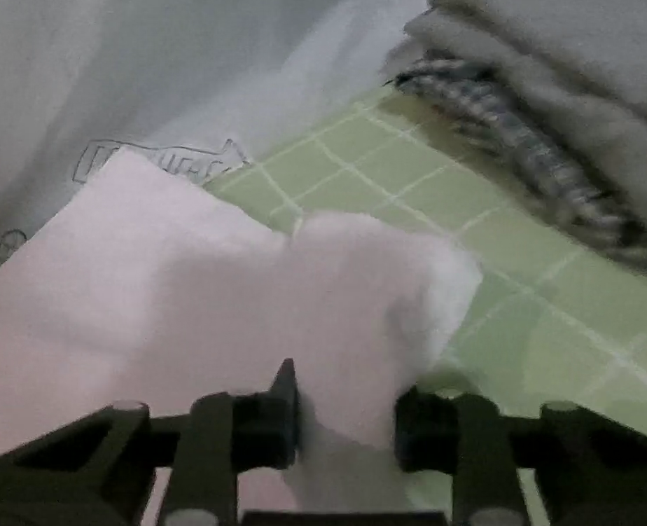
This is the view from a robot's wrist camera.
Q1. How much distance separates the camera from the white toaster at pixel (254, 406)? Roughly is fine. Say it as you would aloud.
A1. white toaster not visible

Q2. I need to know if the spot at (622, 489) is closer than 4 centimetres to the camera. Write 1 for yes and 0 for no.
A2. 0

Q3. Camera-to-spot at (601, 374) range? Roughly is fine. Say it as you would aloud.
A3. fifteen centimetres

